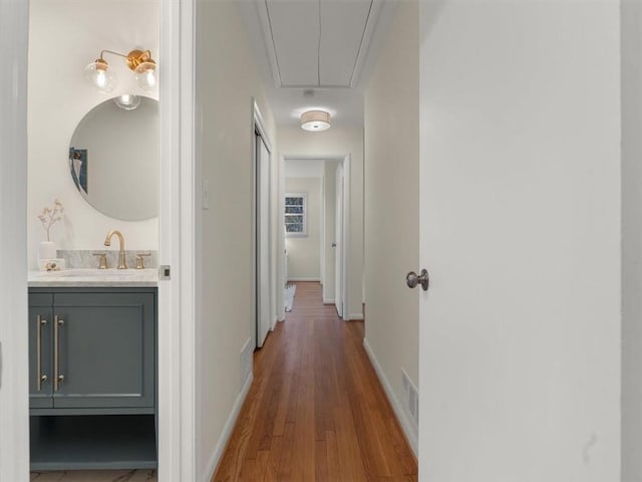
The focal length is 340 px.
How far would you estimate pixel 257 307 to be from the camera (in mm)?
3105

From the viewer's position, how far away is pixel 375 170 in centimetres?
256

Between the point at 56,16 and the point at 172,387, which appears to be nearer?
the point at 172,387

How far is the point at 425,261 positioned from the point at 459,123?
40 centimetres

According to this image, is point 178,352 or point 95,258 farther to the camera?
point 95,258

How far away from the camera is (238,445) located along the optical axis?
1671 millimetres

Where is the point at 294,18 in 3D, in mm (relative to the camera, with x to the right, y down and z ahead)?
(-160, -1337, 2035)

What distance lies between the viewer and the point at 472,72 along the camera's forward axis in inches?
27.6

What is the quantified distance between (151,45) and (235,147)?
0.78 m

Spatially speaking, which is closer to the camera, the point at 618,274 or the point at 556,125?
the point at 618,274

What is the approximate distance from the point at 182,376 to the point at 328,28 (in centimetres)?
212

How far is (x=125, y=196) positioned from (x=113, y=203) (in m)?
0.08

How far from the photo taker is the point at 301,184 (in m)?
7.78

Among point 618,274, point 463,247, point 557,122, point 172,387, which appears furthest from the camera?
point 172,387

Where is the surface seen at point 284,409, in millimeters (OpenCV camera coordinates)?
(-218, 1001, 2016)

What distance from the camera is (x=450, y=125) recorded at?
813mm

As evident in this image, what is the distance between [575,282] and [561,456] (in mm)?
241

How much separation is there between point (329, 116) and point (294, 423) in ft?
9.64

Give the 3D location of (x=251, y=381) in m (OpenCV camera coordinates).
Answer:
(-0.49, 0.98, 2.37)

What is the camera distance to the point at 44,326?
1389mm

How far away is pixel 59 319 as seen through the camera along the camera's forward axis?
1392 millimetres

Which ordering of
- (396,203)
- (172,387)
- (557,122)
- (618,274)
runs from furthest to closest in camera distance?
(396,203)
(172,387)
(557,122)
(618,274)

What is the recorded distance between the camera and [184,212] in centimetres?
121
